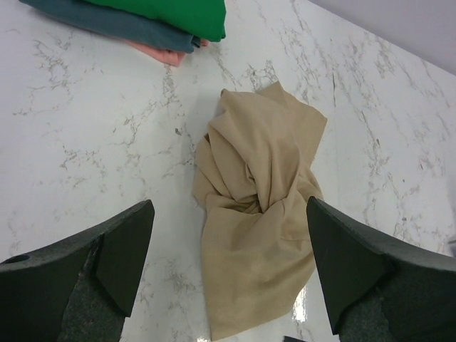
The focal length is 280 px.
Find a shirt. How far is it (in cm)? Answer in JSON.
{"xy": [228, 271], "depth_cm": 37.6}
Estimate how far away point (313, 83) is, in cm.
55.7
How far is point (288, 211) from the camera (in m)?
0.322
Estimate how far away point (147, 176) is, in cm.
37.5
